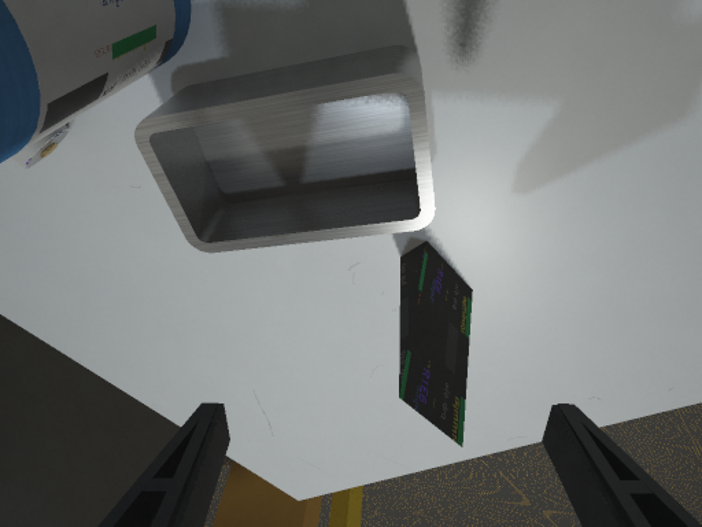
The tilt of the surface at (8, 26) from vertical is 0°.
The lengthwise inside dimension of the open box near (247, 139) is 9.5cm.
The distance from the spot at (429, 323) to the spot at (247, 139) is 11.6cm.
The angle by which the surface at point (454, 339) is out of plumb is 11°.
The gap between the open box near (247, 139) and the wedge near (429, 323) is 3.3cm.
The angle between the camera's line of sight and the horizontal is 51°.
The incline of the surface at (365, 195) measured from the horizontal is 90°.
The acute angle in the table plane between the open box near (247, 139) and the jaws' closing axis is 11°.
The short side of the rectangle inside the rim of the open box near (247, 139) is 5.0cm.
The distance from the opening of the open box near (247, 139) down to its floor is 3.3cm.
